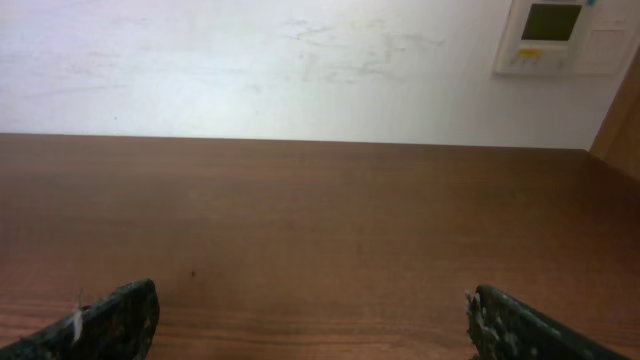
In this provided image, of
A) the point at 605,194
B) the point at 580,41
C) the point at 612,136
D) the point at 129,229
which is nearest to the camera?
the point at 129,229

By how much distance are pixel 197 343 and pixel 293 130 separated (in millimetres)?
428

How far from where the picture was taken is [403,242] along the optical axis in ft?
1.246

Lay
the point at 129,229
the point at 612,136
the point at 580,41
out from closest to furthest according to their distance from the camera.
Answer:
the point at 129,229, the point at 580,41, the point at 612,136

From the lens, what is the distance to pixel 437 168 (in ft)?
1.802

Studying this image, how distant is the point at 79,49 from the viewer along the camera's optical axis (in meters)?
0.541

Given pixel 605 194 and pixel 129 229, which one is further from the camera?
pixel 605 194

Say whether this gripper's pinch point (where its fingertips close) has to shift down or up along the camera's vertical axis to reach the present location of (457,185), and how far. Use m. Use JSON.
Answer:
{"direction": "up", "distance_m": 0.026}

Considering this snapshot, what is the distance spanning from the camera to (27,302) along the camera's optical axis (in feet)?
0.949

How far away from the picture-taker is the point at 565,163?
0.586 m

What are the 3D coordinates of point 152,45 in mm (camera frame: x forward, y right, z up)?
(540, -277, 225)

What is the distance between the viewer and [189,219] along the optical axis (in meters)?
0.402

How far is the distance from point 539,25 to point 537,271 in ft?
1.324

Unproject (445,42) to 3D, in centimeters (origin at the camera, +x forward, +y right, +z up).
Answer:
(54.5, 21.6, 23.1)

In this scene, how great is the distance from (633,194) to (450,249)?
1.198 feet

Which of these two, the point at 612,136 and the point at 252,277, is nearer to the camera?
the point at 252,277

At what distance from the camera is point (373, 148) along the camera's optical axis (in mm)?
609

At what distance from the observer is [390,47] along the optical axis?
21.57 inches

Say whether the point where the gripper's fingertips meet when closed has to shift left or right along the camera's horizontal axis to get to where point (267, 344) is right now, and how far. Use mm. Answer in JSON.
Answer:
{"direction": "left", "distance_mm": 40}

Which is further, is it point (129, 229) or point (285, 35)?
point (285, 35)

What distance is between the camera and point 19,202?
16.47 inches

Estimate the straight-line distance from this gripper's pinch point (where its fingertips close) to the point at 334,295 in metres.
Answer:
0.227

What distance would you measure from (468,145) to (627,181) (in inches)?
9.94

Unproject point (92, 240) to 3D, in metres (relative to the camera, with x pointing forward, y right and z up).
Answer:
(0.361, -0.252, -0.069)

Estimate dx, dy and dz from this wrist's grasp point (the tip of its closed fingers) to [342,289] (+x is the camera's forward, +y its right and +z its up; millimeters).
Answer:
(221, 25, -72)

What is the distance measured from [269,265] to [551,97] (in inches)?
23.49

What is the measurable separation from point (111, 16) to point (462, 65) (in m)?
0.591
